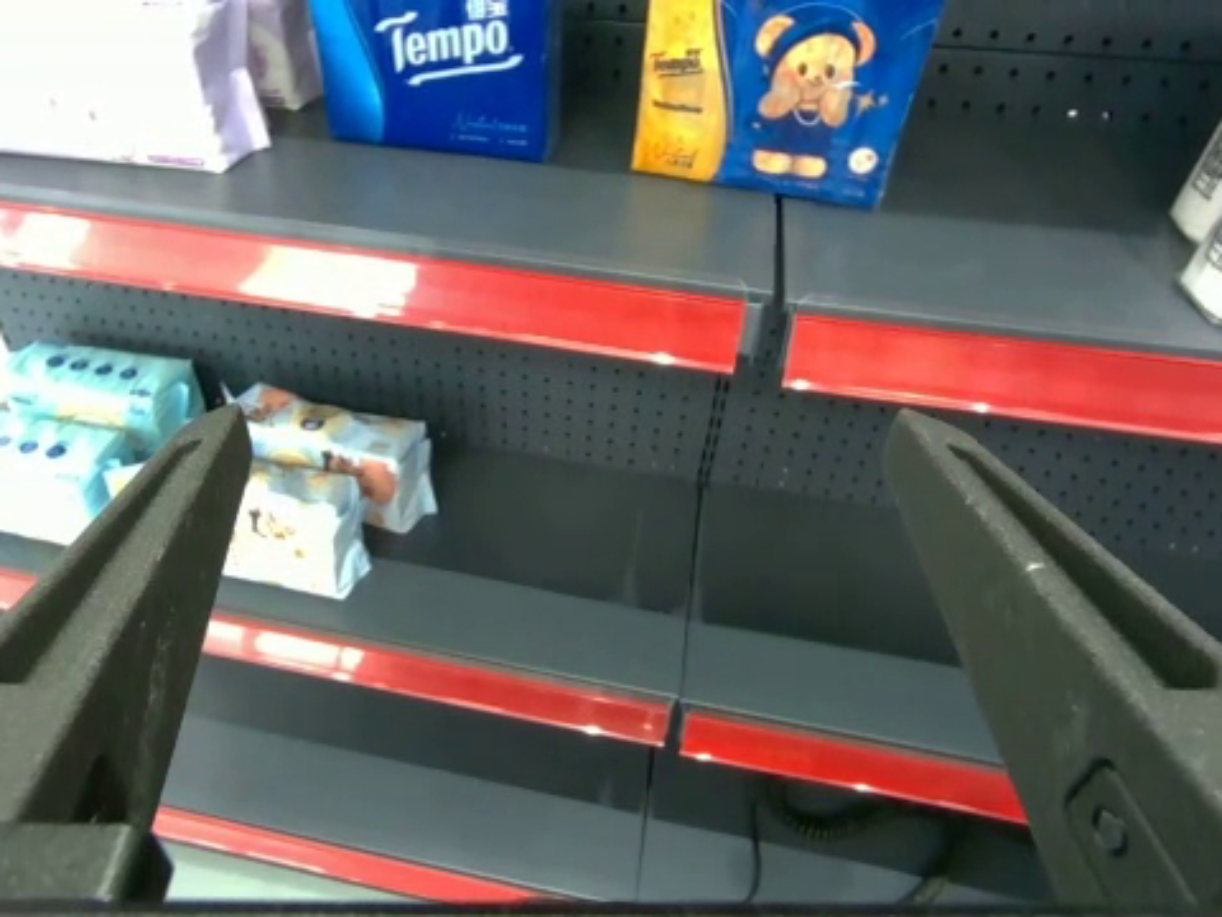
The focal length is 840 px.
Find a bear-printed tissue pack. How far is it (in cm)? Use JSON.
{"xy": [780, 77], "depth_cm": 47.9}
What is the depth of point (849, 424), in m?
0.815
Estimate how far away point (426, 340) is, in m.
0.852
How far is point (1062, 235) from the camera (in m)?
0.496
